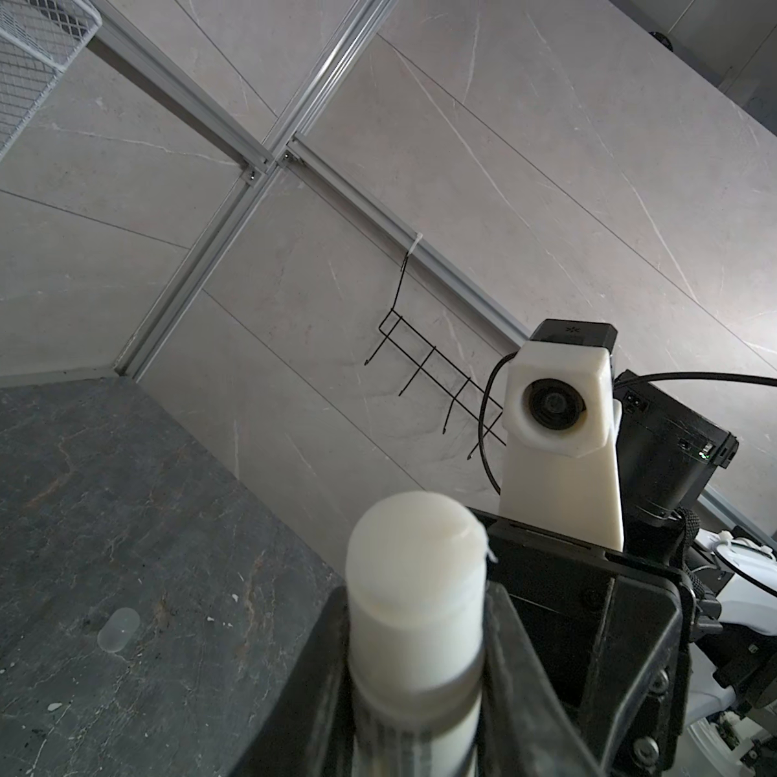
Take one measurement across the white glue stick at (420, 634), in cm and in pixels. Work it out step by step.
Physical size ≈ 2.1 cm
Edge pixels: (350, 632), (482, 637)
Size in pixels = √((482 - 350)² + (637 - 632)²) = 132 px
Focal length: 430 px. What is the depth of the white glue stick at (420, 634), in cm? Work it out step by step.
Distance from the camera = focal length × physical size / size in pixels = 430 × 2.1 / 132 = 6.8 cm
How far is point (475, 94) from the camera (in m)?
0.708
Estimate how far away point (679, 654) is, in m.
0.161
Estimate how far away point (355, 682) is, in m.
0.069
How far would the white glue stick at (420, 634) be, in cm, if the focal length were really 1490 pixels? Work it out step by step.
Distance from the camera = focal length × physical size / size in pixels = 1490 × 2.1 / 132 = 23.7 cm
